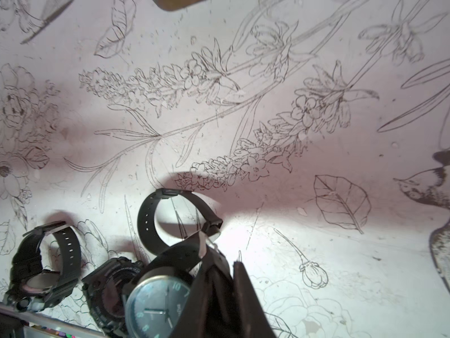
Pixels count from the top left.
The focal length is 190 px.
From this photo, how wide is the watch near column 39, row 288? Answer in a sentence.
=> I'd put it at 0.077 metres.
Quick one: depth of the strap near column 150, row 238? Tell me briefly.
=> Maybe 0.178 metres.
